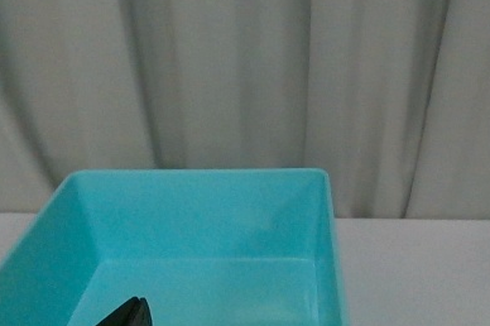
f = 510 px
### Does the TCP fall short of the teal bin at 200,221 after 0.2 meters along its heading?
Yes

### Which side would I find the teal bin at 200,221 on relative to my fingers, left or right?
left

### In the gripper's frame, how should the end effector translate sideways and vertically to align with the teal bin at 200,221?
Left by 0.106 meters, then down by 0.198 meters

